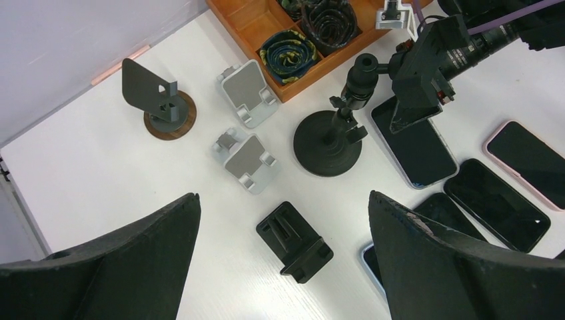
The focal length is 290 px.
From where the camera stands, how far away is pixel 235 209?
0.469 m

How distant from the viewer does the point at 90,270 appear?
6.5 centimetres

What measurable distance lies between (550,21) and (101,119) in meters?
0.640

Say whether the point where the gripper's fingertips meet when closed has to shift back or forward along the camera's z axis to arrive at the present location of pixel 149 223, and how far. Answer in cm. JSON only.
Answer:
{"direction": "back", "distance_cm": 5.1}

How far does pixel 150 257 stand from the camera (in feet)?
0.304

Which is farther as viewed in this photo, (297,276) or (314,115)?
(314,115)

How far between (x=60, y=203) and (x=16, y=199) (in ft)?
0.320

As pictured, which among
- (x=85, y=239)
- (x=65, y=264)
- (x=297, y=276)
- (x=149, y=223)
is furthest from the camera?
(x=85, y=239)

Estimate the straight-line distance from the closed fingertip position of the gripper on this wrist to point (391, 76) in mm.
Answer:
148

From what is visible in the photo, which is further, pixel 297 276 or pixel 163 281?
pixel 297 276

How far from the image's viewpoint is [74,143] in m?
0.506

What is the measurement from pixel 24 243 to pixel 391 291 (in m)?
0.622

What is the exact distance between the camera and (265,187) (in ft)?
1.554

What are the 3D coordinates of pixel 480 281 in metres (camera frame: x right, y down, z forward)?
(0.042, 0.026, 0.062)

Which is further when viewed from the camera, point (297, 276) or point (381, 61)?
point (381, 61)

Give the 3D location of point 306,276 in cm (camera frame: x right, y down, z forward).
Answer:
(3.0, 17.4, 43.4)

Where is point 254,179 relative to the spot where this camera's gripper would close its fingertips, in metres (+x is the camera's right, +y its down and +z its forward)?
(-0.051, 0.012, 0.320)

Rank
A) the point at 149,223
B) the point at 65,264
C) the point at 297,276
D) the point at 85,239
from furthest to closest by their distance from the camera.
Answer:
1. the point at 85,239
2. the point at 297,276
3. the point at 149,223
4. the point at 65,264

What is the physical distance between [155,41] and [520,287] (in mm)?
633

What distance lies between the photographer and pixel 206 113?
507 millimetres

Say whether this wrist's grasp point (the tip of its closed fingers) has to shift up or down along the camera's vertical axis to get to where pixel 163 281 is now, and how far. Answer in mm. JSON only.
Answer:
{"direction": "down", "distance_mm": 25}

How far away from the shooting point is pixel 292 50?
18.96 inches

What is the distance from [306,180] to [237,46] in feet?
0.920

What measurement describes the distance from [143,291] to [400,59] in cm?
22.1

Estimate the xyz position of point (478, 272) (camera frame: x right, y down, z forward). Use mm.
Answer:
(42, 24, 63)

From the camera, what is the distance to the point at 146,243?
9.0 centimetres

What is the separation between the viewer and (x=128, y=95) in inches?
14.68
